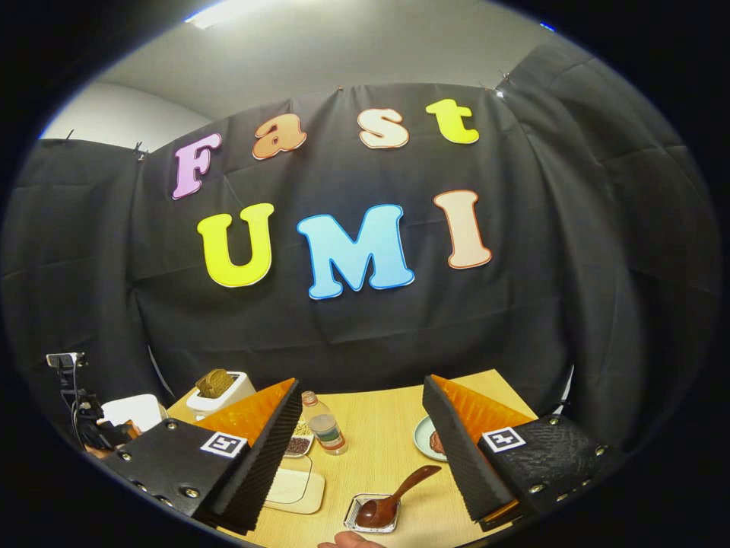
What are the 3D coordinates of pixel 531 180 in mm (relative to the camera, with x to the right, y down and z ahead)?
(687, -441, 770)

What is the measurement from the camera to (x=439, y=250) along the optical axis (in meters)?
0.792

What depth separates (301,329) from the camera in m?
0.799

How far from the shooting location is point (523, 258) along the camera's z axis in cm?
76.6

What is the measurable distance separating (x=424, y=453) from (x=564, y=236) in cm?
91.6

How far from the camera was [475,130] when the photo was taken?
0.827 meters

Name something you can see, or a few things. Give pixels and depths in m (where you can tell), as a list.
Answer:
- flat white container [293,487]
- cooker [133,411]
- small clear holder [352,516]
- wooden spoon [395,496]
- plate [421,440]: 0.420 m

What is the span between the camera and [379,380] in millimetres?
781

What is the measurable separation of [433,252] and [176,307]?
1.027 metres

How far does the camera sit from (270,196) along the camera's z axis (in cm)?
80.9

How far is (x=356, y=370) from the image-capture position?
78.7 centimetres

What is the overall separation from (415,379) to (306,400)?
1.623 feet

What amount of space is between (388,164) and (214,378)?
960 millimetres

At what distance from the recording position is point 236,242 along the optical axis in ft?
2.628

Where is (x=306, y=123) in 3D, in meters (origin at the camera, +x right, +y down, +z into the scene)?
(-0.242, -0.719, 0.830)
